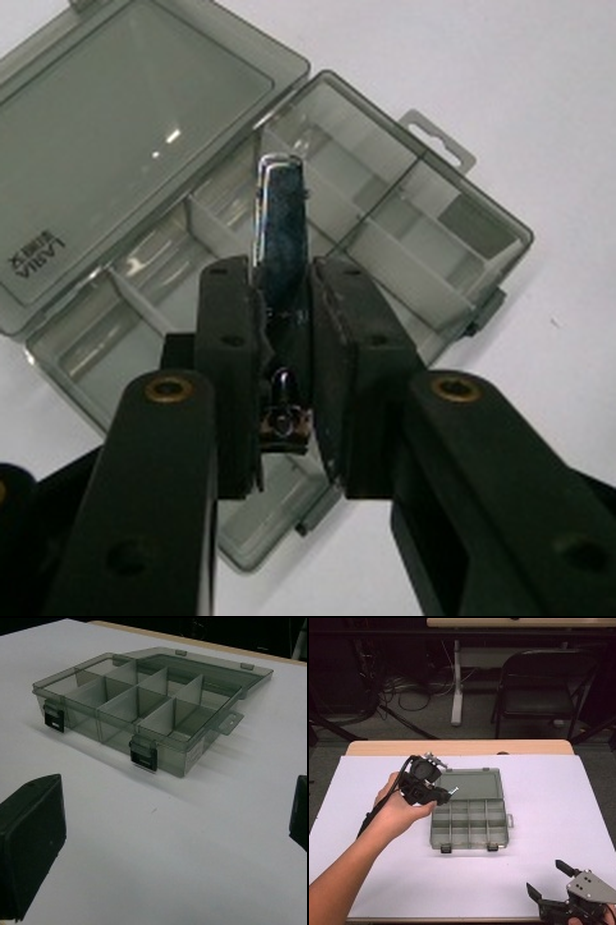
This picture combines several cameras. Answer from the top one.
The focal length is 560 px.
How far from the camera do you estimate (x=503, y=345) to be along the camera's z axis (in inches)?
11.70

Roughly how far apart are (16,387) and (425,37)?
0.987ft

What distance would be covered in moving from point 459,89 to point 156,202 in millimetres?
190

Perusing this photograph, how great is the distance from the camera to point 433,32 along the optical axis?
346 mm

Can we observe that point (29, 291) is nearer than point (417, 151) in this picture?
Yes

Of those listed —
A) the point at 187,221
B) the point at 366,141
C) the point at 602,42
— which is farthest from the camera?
the point at 602,42

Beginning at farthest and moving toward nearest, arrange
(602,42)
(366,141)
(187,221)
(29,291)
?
1. (602,42)
2. (366,141)
3. (187,221)
4. (29,291)

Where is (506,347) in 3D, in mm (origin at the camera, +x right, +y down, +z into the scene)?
(99, 20, 297)

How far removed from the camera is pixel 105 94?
0.292 m

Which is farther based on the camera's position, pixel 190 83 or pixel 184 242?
pixel 190 83

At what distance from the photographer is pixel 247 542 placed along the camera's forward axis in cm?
22.5

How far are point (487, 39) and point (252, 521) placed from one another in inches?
12.05

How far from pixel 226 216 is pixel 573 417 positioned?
201 millimetres

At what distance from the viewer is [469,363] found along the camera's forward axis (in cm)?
29.1

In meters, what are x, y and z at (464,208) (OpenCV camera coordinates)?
(0.075, -0.049, 0.283)

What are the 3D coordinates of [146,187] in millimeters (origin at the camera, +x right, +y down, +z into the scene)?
(-83, -62, 281)

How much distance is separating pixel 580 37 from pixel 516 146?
93 mm

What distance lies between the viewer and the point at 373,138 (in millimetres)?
287

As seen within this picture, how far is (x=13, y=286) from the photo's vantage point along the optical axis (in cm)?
24.6

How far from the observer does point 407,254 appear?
0.255 metres

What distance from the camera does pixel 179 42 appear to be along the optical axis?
30.7 centimetres

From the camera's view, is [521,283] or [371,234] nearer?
[371,234]
